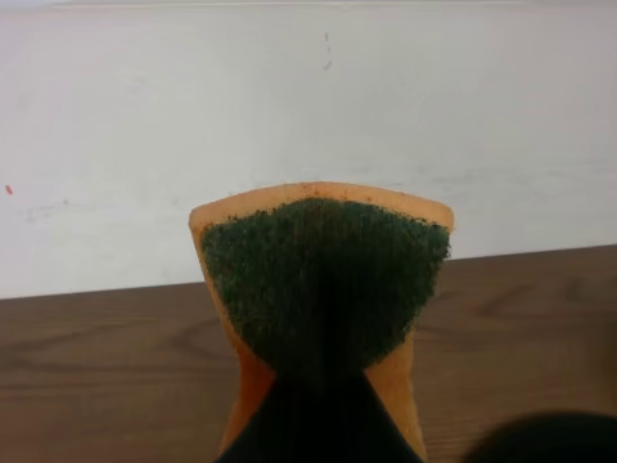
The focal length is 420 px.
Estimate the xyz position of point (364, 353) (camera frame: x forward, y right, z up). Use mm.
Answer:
(85, 12, -25)

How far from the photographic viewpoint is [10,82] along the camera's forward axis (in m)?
0.42

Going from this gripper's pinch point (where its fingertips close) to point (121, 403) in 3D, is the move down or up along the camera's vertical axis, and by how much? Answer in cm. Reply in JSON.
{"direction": "down", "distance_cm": 14.8}

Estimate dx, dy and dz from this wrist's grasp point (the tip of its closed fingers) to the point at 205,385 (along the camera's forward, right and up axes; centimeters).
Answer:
(36.9, -11.6, -13.6)

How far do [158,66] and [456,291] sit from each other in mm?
462

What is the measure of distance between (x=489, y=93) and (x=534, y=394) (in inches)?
13.60

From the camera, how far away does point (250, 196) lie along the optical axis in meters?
0.51

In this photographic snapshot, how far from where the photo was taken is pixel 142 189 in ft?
1.61

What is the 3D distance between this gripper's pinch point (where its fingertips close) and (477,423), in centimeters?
40.9

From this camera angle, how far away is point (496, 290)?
578mm

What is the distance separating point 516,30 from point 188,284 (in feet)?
1.68

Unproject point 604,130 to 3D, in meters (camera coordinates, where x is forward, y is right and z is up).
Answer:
(0.529, 0.388, 0.132)

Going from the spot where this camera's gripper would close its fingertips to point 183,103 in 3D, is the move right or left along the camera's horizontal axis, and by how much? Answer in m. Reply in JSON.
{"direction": "left", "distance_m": 0.134}

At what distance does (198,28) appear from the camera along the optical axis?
0.41m

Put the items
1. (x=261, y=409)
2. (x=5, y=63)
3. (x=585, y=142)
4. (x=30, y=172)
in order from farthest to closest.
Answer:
1. (x=585, y=142)
2. (x=30, y=172)
3. (x=5, y=63)
4. (x=261, y=409)

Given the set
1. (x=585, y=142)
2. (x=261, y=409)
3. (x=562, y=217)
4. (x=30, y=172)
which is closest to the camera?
(x=261, y=409)

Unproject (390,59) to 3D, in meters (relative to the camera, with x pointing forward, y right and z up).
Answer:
(0.447, 0.088, 0.185)

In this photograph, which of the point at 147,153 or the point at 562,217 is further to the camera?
the point at 562,217

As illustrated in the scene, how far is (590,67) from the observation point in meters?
0.48

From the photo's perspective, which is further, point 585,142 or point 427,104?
point 585,142

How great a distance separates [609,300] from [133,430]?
0.62 metres

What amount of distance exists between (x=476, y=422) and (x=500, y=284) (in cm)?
22.3

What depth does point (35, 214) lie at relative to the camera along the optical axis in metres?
0.50

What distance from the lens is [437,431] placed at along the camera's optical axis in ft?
1.38

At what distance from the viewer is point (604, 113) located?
1.688ft

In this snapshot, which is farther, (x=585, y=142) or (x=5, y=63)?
(x=585, y=142)

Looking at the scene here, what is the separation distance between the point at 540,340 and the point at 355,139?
0.34 metres
